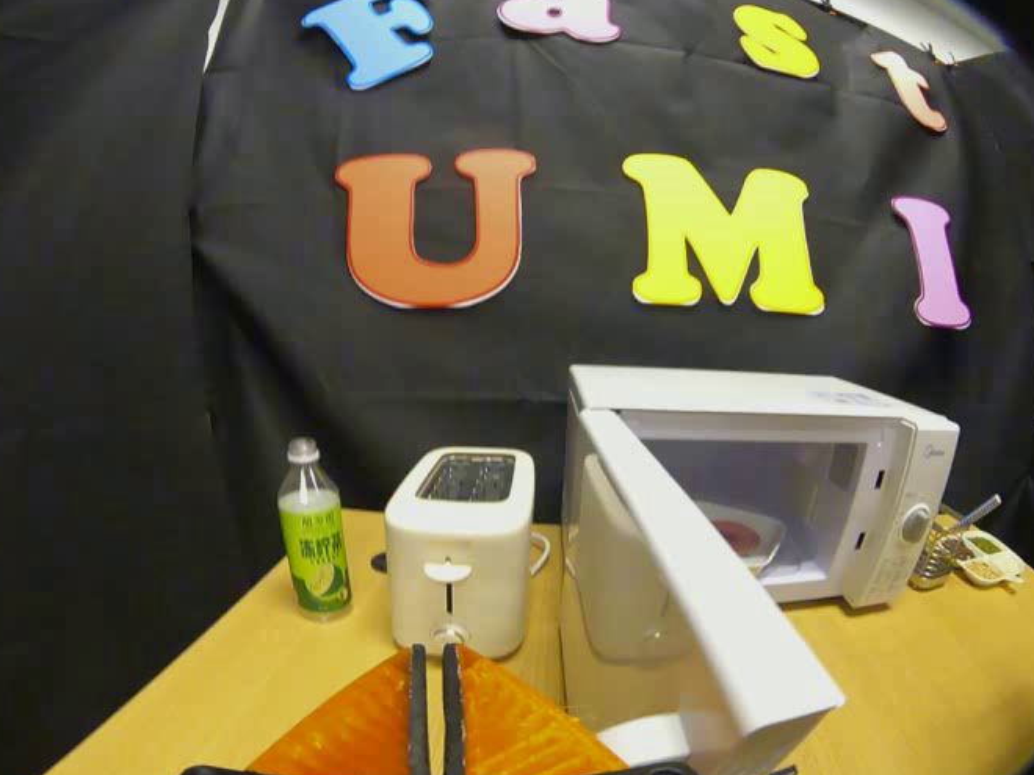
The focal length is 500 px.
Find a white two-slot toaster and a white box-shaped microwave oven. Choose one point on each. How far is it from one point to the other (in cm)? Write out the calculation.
White two-slot toaster: pixel (462, 555), depth ≈ 36.5 cm
White box-shaped microwave oven: pixel (831, 476), depth ≈ 41.0 cm
Gap across the image ≈ 39.2 cm
Depth gap = 41.0 - 36.5 = 4.5 cm
Straight-line distance = √(gap across the image² + depth gap²) = √(39.2² + 4.5²) = 39.5 cm
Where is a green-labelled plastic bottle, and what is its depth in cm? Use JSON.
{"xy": [314, 531], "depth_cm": 42.9}
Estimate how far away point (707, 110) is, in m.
0.591
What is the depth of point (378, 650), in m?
0.419
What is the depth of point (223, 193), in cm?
67.1
